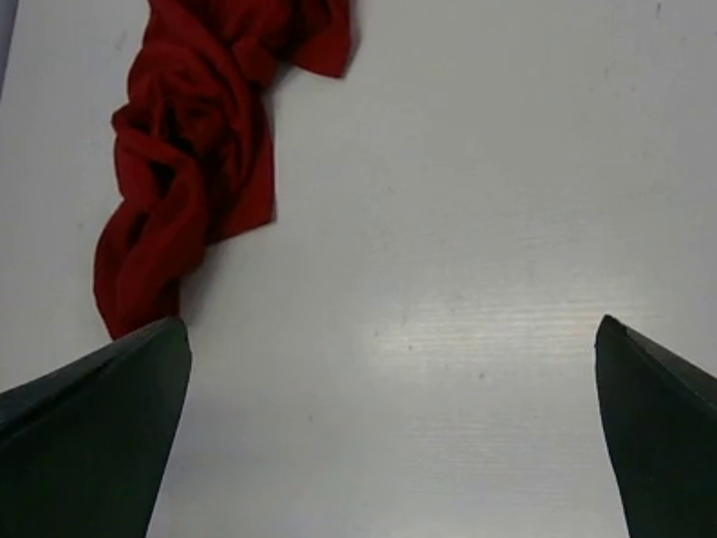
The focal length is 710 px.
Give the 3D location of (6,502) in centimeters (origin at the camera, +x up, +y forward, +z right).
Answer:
(-2.8, 8.9, -4.2)

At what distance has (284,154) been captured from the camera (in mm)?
624

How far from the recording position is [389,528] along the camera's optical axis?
490 mm

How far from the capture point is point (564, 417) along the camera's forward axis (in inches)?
17.03

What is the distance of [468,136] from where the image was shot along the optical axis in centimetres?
51.4

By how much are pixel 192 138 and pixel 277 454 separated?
277mm

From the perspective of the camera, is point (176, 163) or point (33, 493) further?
point (176, 163)

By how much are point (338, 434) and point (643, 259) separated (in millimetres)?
252

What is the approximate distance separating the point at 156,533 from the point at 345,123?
38.3 cm

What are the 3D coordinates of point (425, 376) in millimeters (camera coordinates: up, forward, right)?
(-75, 496, 47)

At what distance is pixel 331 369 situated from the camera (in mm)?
546

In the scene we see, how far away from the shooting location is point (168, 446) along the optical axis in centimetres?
14.3

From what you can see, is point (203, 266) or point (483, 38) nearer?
point (483, 38)

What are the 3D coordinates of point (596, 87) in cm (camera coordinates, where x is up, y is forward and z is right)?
(12.2, 46.2, 16.0)

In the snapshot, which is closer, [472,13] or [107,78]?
[472,13]

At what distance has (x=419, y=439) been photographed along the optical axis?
490mm

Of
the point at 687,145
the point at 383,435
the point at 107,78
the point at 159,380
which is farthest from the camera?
the point at 107,78

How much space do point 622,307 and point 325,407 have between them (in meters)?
0.234

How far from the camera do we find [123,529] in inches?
4.81

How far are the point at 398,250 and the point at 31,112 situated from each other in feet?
1.973

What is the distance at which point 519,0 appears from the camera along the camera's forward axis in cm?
51.2

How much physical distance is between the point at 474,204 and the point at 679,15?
183mm

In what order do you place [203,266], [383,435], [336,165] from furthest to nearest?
1. [203,266]
2. [336,165]
3. [383,435]
